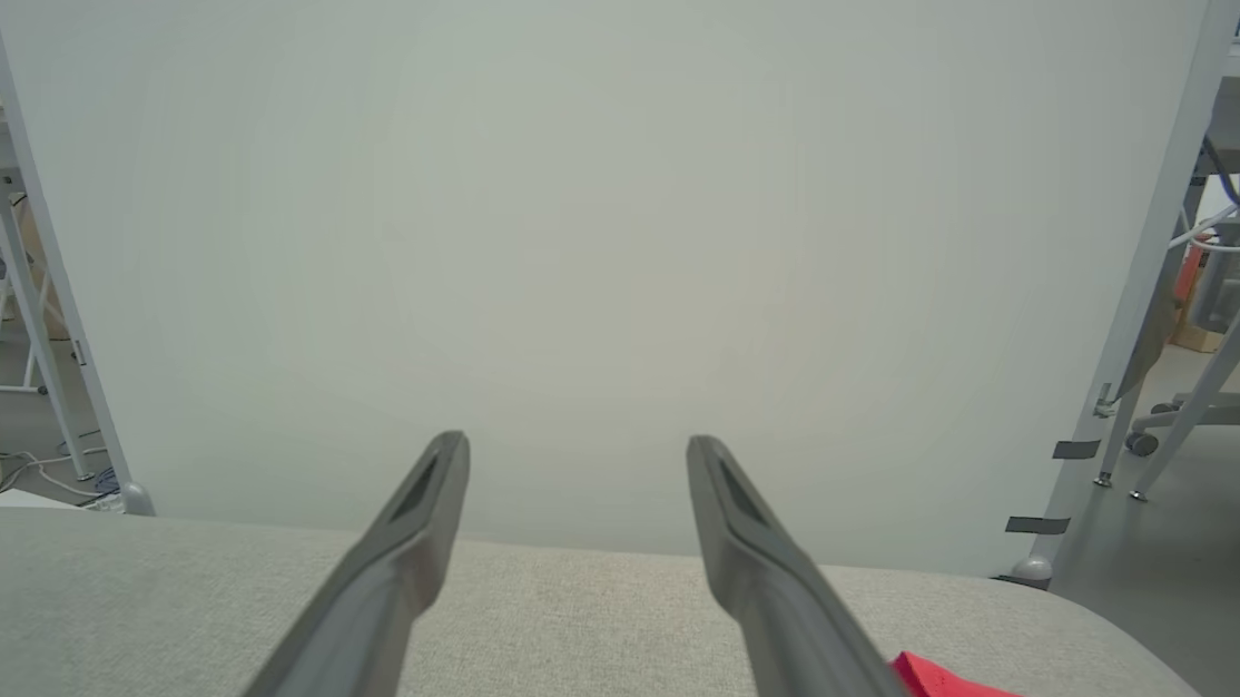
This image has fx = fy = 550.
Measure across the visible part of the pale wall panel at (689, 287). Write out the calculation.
Actual span ≈ 117.5 cm
Endpoints: (74, 287), (1122, 287)
Span in pixels = 1122 - 74 = 1048 px
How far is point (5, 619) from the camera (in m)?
0.349
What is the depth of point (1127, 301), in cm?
49.1
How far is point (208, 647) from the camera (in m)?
0.326
